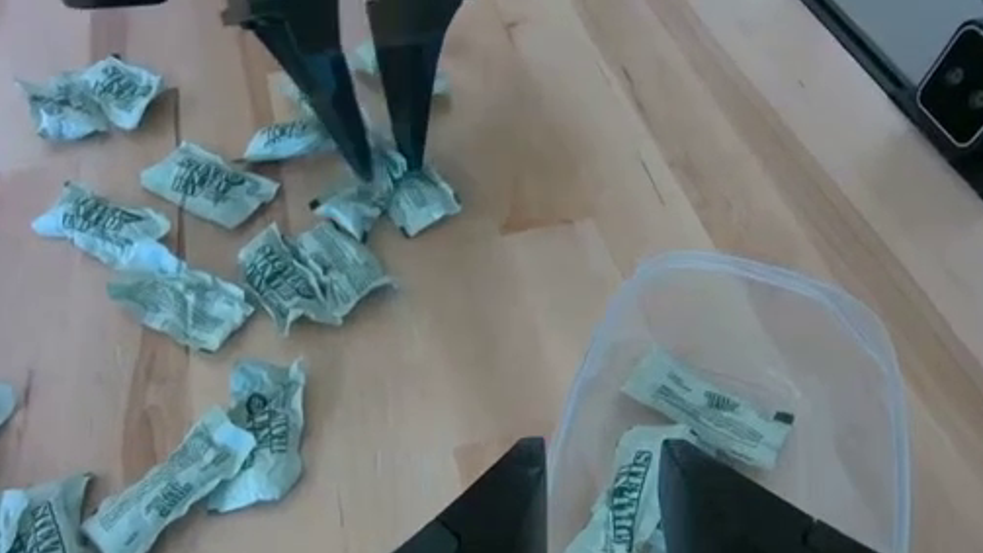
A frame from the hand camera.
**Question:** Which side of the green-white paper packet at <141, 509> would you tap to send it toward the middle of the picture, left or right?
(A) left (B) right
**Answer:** A

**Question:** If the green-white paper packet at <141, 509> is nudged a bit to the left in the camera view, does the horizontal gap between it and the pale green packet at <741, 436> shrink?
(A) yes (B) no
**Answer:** B

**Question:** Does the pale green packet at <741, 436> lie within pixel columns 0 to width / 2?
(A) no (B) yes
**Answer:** A

